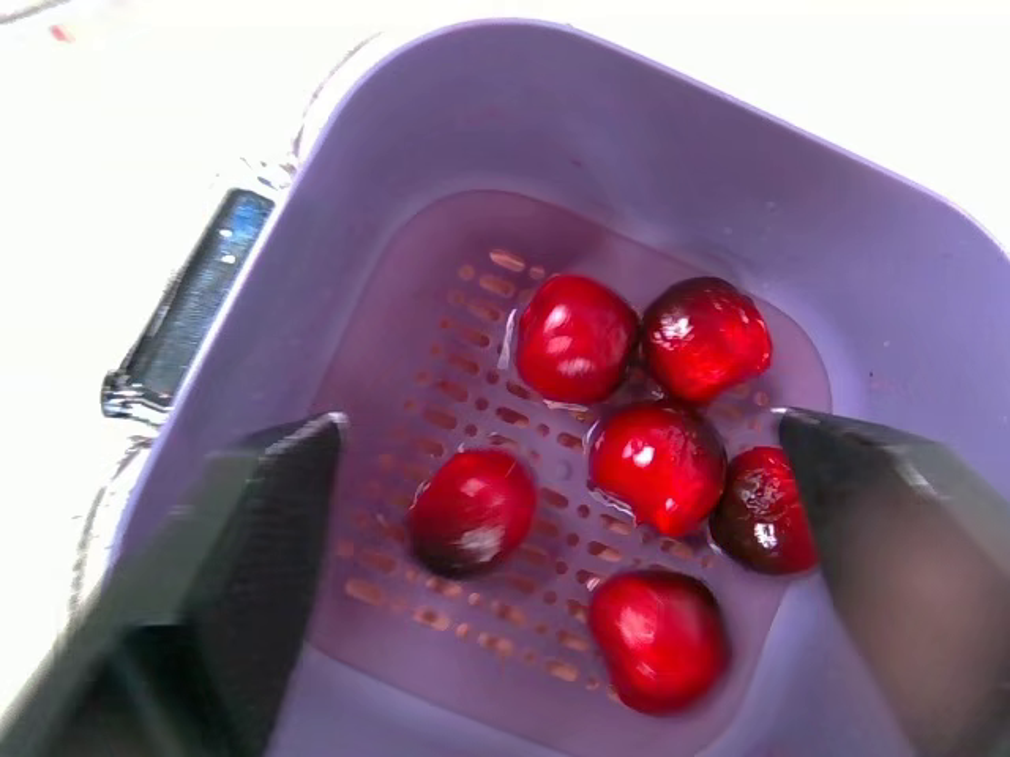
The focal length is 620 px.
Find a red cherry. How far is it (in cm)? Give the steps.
Location: (706, 343)
Endpoints: (649, 365), (756, 307)
Span in pixels = sqrt((756 - 649)^2 + (365 - 307)^2) = 122 px
Physical span: about 2.9 cm
Depth = focal length * physical span / span in pixels = 620 * 2.9 / 122 = 14.7 cm
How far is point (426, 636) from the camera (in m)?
0.155
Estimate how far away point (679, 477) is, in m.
0.142
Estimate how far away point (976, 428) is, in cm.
12.6
